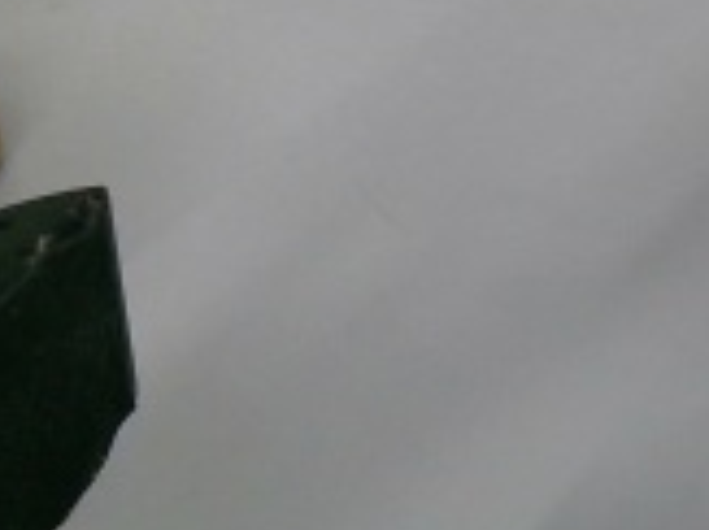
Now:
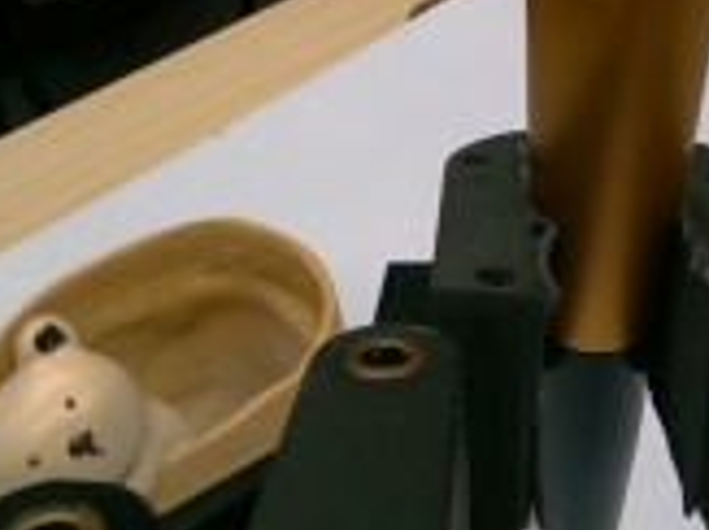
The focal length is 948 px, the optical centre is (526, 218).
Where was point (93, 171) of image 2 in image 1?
out of view
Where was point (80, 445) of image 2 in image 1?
out of view
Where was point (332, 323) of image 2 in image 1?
out of view
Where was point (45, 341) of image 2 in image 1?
out of view
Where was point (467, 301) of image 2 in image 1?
on the gripper
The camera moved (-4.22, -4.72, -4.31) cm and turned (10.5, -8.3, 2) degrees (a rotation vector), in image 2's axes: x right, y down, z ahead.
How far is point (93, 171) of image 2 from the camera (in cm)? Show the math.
Same point in image 1: out of view, so can't triangulate
Depth ≈ 40.0 cm
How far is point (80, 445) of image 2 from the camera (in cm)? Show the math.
Same point in image 1: out of view, so can't triangulate
Depth ≈ 15.5 cm
